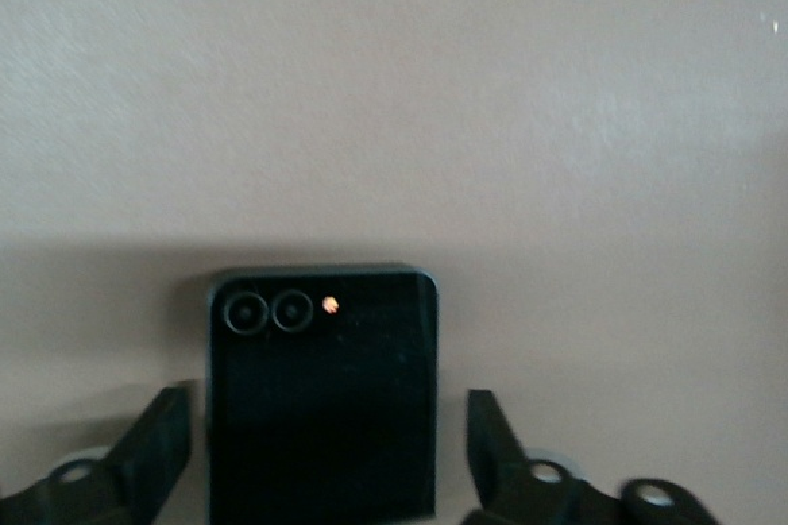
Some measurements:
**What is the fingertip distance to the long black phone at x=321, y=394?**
2.8 centimeters.

